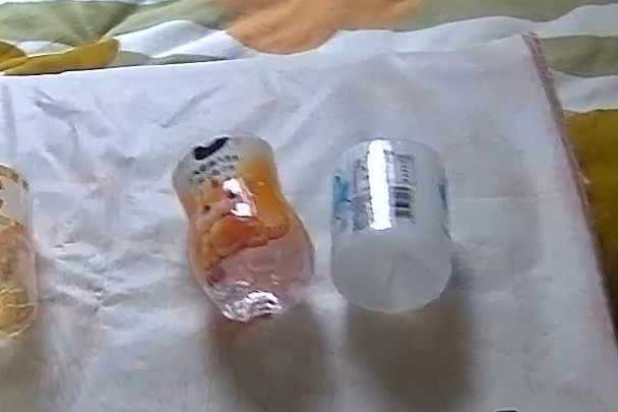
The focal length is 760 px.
1. From the camera's view, a person staring at the orange cup at <245, 225> hears 'look at the white frosted cup at <392, 225>'. Which way do they turn, left or right?
Right.
2. Turn this picture upside down. Is the white frosted cup at <392, 225> then on the right or left of the orange cup at <245, 225>?
Left.
